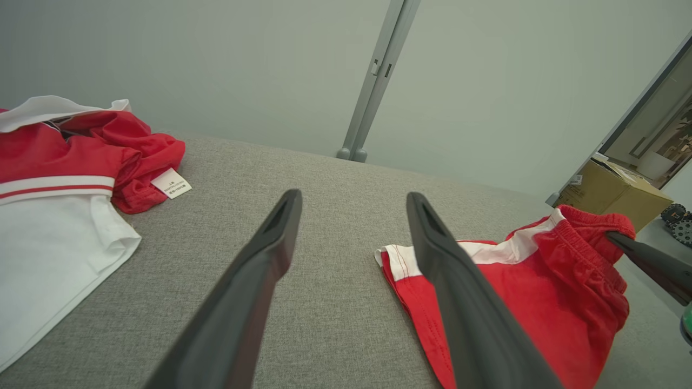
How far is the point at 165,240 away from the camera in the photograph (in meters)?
0.205

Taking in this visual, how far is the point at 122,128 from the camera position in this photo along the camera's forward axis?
242 mm

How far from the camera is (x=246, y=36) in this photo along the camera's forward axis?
52.0 centimetres

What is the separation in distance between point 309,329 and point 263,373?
41mm

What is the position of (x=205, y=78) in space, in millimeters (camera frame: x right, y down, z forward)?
(-294, -231, 545)

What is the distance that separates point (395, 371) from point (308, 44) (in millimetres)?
594

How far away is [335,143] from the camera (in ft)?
2.473

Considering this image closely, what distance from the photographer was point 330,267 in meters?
0.236

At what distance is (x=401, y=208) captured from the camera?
348 millimetres

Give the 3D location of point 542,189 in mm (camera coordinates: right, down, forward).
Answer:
(782, 8, 1024)

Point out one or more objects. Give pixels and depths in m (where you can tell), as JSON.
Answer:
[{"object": "white label", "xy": [172, 184], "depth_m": 0.247}, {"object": "shorts", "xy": [540, 291]}]

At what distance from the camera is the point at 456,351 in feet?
0.221

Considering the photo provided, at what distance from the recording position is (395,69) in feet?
2.126

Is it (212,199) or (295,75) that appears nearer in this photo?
(212,199)

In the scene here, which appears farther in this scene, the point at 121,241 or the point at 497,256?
the point at 497,256

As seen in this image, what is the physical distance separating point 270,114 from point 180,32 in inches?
9.29

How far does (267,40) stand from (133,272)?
51.0cm

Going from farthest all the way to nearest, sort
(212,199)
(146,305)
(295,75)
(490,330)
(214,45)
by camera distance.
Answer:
(295,75) → (214,45) → (212,199) → (146,305) → (490,330)
